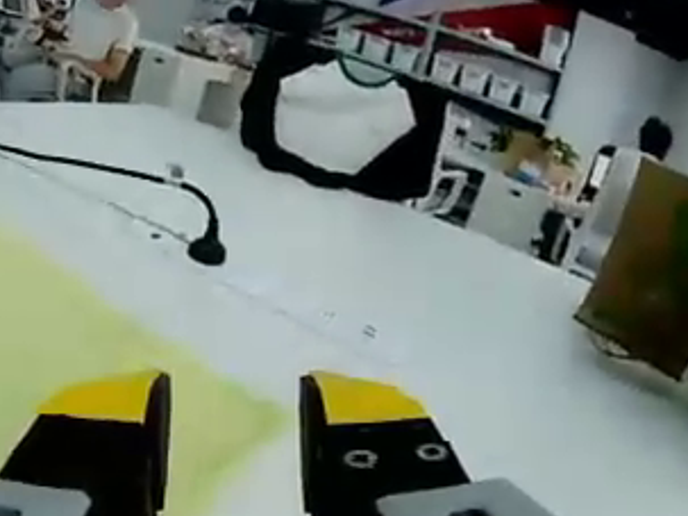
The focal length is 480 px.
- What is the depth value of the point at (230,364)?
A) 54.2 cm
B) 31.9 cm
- B) 31.9 cm
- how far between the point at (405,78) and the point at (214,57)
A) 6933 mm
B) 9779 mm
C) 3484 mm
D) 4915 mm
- C) 3484 mm
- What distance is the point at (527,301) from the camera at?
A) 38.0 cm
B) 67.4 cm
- B) 67.4 cm
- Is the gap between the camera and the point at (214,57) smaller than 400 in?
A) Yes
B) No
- A) Yes
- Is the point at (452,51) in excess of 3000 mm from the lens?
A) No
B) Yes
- B) Yes
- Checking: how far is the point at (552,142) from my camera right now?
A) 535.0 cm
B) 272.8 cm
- B) 272.8 cm
